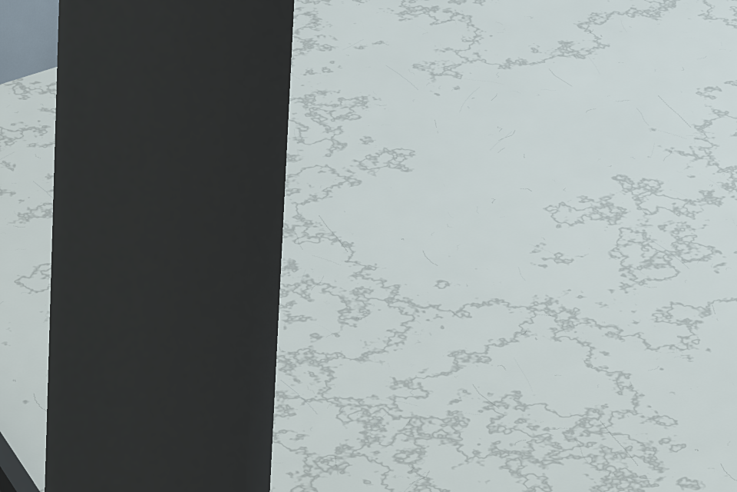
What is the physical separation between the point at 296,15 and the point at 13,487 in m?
0.419

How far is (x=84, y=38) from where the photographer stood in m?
0.768

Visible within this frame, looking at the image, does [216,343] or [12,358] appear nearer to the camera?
[216,343]

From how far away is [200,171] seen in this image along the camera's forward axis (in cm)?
77.0

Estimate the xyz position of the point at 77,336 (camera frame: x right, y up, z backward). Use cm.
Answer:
(-7.1, -2.2, -78.8)

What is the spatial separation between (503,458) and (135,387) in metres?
0.455

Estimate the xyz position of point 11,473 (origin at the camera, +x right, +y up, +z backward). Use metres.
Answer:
(-0.130, -0.083, -1.183)

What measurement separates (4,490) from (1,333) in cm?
11.9

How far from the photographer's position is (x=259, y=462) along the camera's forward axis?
2.643ft

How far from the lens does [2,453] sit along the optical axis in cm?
119.4

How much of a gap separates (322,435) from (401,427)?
31mm

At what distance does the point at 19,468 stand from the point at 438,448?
0.526 ft

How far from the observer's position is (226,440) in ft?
2.602

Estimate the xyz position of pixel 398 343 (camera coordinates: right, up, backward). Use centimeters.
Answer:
(1.2, -3.9, -129.1)

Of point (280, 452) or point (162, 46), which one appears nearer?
point (162, 46)

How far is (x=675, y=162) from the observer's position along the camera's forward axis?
4.654 ft

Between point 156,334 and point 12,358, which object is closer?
point 156,334

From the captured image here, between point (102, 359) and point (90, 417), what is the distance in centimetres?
1.6

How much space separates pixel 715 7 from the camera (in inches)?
60.92

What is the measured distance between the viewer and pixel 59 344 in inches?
31.34

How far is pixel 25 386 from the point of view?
4.137ft
